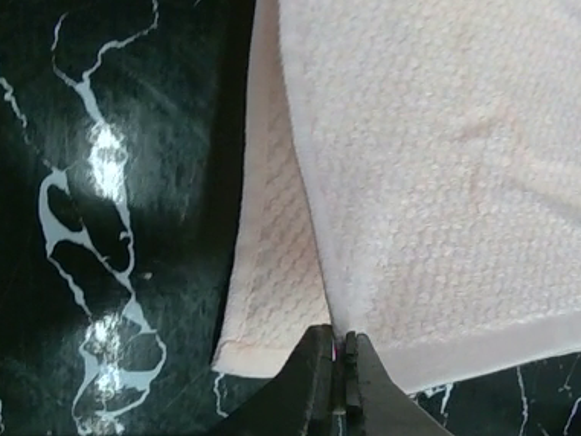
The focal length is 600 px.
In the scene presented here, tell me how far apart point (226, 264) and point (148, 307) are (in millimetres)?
28

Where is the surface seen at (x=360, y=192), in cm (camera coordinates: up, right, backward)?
(0.8, 2.4, -20.2)

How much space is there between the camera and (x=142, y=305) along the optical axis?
187 mm

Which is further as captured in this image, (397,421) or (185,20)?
(185,20)

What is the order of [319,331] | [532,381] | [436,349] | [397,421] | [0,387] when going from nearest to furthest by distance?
[397,421] < [319,331] < [0,387] < [436,349] < [532,381]

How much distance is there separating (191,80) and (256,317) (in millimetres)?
80

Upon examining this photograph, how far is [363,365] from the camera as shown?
11.2 cm

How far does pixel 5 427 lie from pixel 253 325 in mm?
79

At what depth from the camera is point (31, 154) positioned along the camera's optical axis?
166 millimetres

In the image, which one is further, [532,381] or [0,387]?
[532,381]

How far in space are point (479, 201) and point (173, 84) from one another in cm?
11.8

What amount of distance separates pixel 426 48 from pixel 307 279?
9.1 centimetres

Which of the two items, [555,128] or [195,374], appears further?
[555,128]

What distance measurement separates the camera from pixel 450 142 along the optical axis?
215 mm

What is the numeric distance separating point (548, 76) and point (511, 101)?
0.022 m

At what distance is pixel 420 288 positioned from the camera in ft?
0.705

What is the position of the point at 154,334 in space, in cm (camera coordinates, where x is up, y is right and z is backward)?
(-3.7, -4.2, -19.0)

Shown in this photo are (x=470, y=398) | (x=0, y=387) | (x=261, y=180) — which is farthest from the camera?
(x=470, y=398)

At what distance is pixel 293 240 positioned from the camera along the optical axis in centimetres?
20.7

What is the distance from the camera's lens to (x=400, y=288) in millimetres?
211

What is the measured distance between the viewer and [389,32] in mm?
202

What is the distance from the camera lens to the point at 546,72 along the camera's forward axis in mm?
232

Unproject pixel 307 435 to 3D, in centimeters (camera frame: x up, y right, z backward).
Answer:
(-3.0, 0.2, -8.0)
